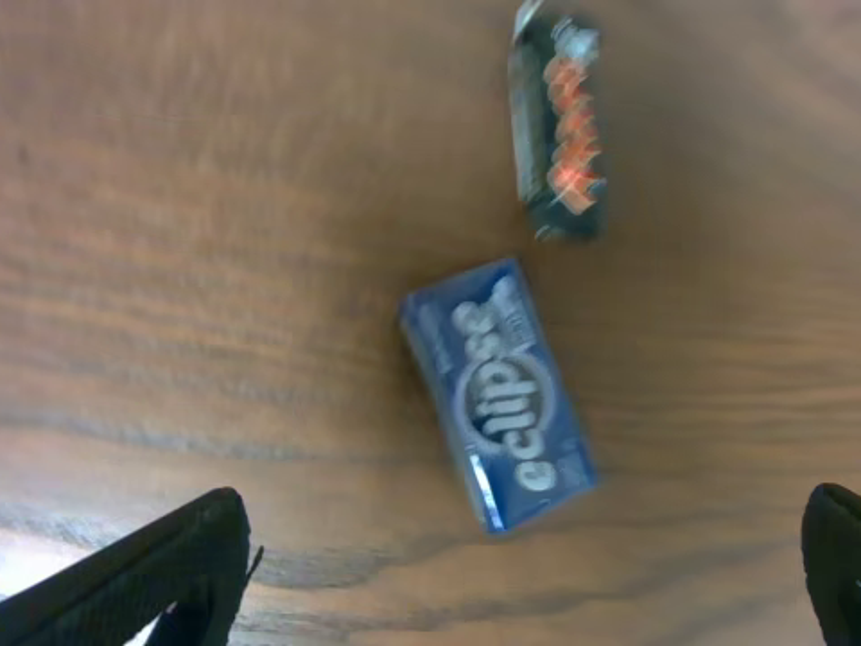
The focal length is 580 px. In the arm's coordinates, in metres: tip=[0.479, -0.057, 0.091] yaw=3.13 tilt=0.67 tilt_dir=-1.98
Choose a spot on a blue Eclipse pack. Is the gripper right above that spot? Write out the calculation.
Blue Eclipse pack: at (499, 399)
Where the gripper would land: (422, 480)
Gap right in the picture ~ 0.018 m
Gap up in the picture ~ 0.025 m
Picture right, in the arm's axes = (cos(yaw), sin(yaw)) = (cos(3.13), sin(3.13)) = (-1.000, 0.012)
Picture up, in the arm's axes = (-sin(yaw), cos(yaw)) = (-0.012, -1.000)
Move = gap right * picture right + gap up * picture up = 0.018 * (-1.000, 0.012) + 0.025 * (-0.012, -1.000) = (-0.018, -0.025) m
Goal = tip + move = (0.479, -0.057) + (-0.018, -0.025) = (0.461, -0.082) m
Length of the move = sqrt((-0.018)**2 + (-0.025)**2) = 0.031 m
Lined up (within 0.02 m)? 0.031 >= 0.02, so no
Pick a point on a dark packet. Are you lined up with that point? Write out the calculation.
Dark packet: at (558, 124)
Where the gripper would land: (422, 480)
Gap right in the picture ~ 0.038 m
Gap up in the picture ~ 0.120 m
Picture right, in the arm's axes = (cos(yaw), sin(yaw)) = (cos(3.13), sin(3.13)) = (-1.000, 0.012)
Picture up, in the arm's axes = (-sin(yaw), cos(yaw)) = (-0.012, -1.000)
Move = gap right * picture right + gap up * picture up = 0.038 * (-1.000, 0.012) + 0.120 * (-0.012, -1.000) = (-0.039, -0.120) m
Goal = tip + move = (0.479, -0.057) + (-0.039, -0.120) = (0.440, -0.177) m
Length of the move = sqrt((-0.039)**2 + (-0.120)**2) = 0.126 m
Lined up (within 0.02 m)? 0.126 >= 0.02, so no
